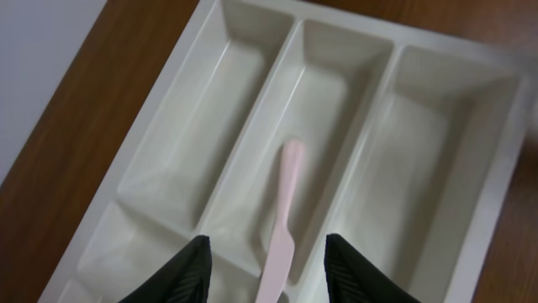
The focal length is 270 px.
Does the TCP fall short of the tray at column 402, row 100 after 300mm along its heading?
(1) No
(2) Yes
=> (1)
How far laterally do the gripper fingers have to travel to be aligned with the tray?
(1) right by 139mm
(2) left by 139mm
=> (1)
